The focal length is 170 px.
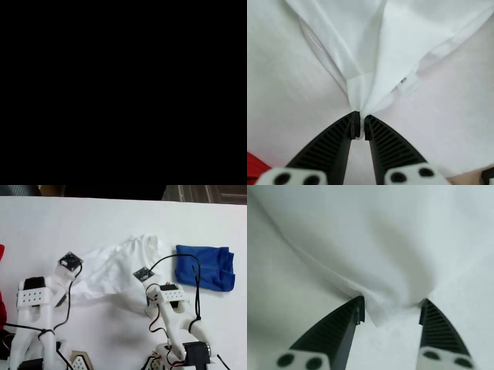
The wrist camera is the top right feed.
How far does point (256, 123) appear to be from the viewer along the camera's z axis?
7.90 inches

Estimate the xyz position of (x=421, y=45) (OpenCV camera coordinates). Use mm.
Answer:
(43, -40, 148)

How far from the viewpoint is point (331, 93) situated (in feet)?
0.582

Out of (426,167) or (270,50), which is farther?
(270,50)

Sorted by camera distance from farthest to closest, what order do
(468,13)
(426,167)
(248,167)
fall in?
(248,167) → (468,13) → (426,167)

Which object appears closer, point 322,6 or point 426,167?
point 426,167

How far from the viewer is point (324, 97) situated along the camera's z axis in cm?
18.0

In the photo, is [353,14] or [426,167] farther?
[353,14]

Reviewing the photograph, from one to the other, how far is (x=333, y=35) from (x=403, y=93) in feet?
0.278

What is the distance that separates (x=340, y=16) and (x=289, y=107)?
10.8 cm

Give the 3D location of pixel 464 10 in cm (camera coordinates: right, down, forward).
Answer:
(7.5, -6.6, 14.1)

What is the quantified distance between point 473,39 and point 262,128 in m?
0.233

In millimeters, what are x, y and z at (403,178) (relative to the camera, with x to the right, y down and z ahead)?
(14, 35, 72)

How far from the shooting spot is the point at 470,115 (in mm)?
163

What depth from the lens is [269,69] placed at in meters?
0.180

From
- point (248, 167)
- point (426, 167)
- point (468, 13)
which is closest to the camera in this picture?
point (426, 167)

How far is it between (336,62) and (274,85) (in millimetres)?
74

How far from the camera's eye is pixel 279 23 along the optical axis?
0.543ft

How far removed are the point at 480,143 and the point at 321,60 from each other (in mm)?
173

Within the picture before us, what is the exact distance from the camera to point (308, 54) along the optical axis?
0.557 feet

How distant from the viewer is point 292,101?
18.6 centimetres

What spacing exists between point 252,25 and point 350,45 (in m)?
0.099

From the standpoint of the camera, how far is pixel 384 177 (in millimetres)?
74
